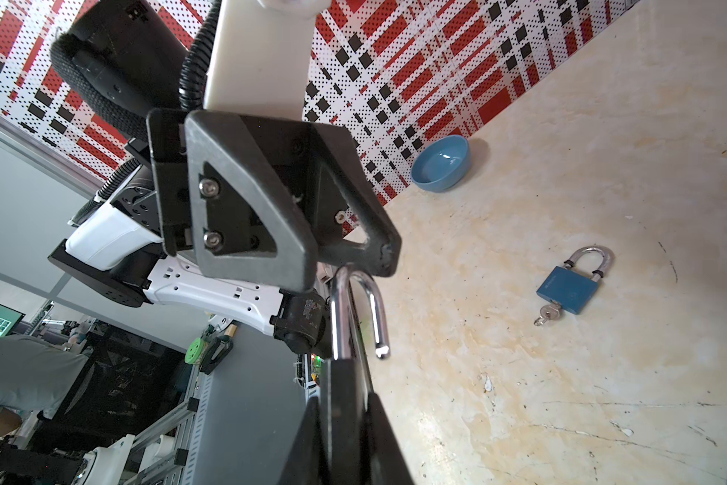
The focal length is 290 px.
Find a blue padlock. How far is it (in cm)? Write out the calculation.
Pixel: (567, 290)
Edges: (539, 325), (602, 246)
Size in pixels = sqrt((602 - 539)^2 + (325 - 246)^2) = 101 px
True size ≈ 11.5 cm
Depth = focal length * true size / size in pixels = 290 * 11.5 / 101 = 33.0 cm
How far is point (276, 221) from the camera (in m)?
0.090
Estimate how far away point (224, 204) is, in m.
0.121
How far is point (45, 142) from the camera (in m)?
0.556
